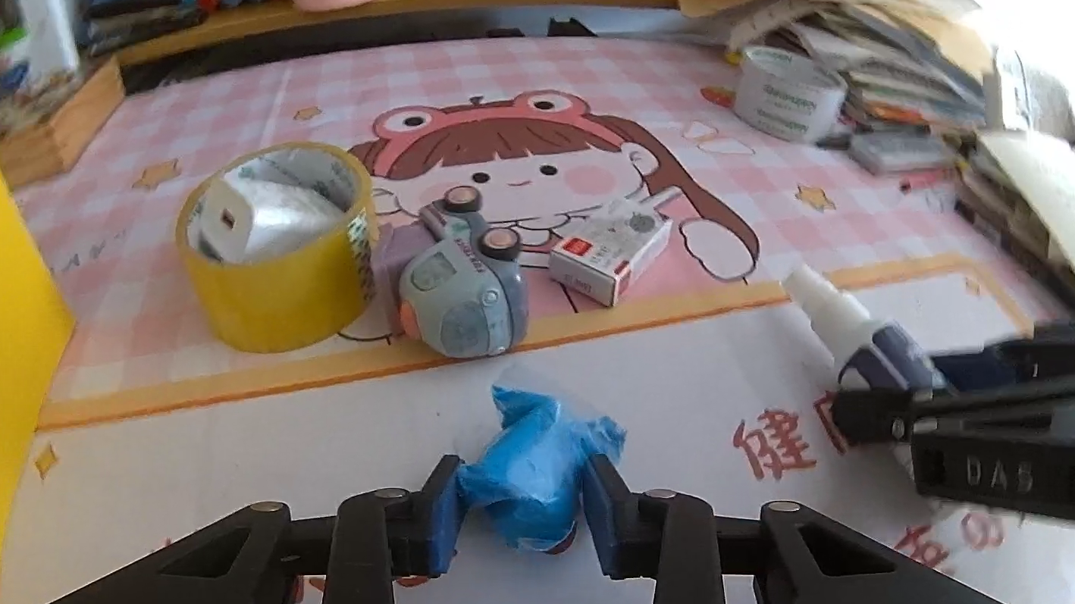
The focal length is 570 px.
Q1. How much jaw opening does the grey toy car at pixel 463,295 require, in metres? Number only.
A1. 0.040

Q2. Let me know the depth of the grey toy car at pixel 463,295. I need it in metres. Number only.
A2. 0.175

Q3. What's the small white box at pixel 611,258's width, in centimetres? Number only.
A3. 3.3

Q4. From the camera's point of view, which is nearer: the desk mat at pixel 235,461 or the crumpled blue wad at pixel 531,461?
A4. crumpled blue wad

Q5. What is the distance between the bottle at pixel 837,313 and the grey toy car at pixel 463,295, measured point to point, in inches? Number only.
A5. 5.4

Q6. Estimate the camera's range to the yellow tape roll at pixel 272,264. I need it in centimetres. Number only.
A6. 17.5

